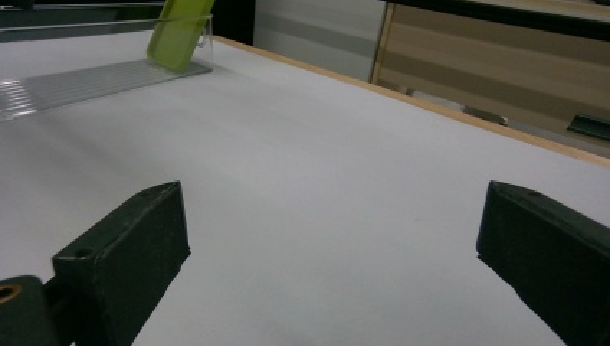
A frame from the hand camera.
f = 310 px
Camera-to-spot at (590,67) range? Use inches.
approximately 42.0 inches
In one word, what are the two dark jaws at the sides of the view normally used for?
gripping
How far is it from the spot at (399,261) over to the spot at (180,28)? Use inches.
approximately 14.5 inches
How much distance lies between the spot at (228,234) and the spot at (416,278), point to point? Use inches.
approximately 4.7 inches
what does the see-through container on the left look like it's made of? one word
plastic
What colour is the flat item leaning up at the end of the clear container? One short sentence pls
It is lime green.
